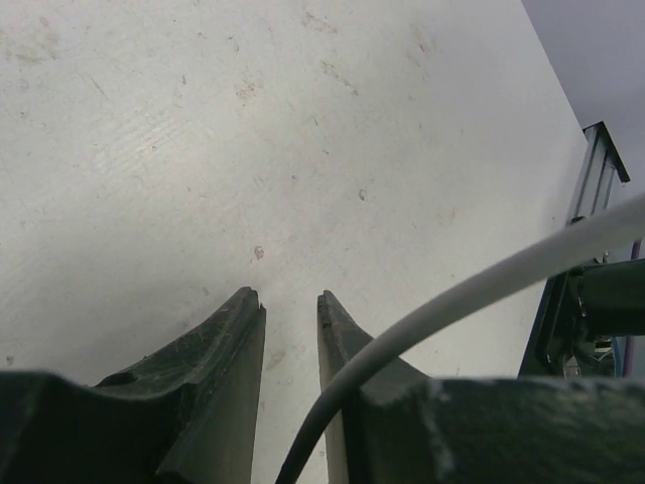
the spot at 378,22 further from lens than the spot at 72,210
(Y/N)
Y

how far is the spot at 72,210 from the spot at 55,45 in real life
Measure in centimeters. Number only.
5.9

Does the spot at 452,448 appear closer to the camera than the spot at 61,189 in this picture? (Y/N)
Y

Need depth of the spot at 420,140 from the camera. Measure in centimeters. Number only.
29.0

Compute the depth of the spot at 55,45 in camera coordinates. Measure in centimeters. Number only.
14.6

